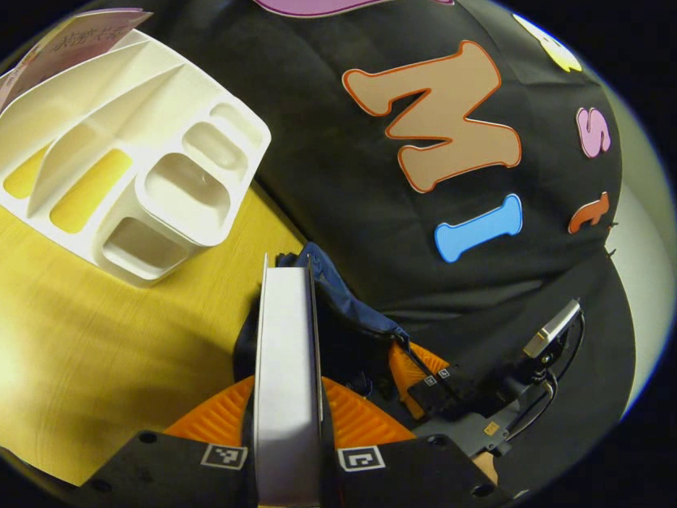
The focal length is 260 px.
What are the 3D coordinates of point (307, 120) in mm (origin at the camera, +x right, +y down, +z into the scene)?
(-45, -276, 412)

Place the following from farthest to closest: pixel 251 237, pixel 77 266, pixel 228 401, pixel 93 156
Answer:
pixel 251 237
pixel 93 156
pixel 77 266
pixel 228 401

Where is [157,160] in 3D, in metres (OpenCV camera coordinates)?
(-0.145, -0.093, 0.164)

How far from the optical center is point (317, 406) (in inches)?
3.88

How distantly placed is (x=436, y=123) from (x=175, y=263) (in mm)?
485

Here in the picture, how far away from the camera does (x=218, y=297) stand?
352mm

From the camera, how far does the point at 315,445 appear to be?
0.08 m

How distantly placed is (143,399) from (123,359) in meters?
0.06

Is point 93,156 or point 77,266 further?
point 93,156

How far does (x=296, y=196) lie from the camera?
568 mm

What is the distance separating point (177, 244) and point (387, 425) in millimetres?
219

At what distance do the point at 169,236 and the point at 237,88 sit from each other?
376mm

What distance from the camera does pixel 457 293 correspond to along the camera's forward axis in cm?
80.1

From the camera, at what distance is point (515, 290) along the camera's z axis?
0.78 metres

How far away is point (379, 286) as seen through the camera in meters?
0.83

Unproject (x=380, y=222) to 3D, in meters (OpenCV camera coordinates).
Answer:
(0.107, -0.088, 0.638)

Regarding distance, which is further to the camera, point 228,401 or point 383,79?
point 383,79

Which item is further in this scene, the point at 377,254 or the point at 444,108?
the point at 377,254

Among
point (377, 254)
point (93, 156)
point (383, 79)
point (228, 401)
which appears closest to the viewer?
point (228, 401)

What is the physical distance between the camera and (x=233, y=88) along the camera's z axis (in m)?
0.35

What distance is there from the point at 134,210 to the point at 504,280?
98.5 centimetres

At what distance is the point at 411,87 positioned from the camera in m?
0.34

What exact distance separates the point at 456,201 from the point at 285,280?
547mm
